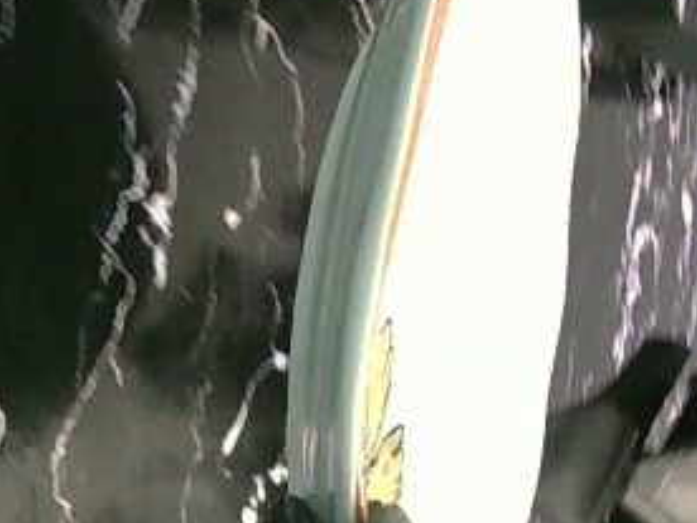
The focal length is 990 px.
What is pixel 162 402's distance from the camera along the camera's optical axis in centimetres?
30.4

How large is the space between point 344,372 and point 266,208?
214 mm

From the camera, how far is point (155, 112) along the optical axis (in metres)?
0.29

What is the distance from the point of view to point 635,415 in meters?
0.40

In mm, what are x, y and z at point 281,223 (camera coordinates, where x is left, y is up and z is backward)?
(23, 12, -338)

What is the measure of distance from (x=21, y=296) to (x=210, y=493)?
0.345ft

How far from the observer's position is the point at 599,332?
22.96 inches

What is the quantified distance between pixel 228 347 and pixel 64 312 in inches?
2.69

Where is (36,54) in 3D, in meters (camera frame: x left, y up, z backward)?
(0.078, 0.051, -0.253)

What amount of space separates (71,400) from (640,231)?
0.43 m

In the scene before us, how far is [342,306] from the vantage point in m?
0.12

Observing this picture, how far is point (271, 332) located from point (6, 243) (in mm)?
111

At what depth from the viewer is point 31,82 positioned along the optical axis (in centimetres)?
25.3

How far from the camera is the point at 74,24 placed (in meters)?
0.26

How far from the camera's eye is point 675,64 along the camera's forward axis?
52.6 cm

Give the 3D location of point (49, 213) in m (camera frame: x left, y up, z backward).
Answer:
(0.078, 0.012, -0.262)

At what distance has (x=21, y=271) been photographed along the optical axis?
0.26m

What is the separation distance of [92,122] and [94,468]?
0.10m
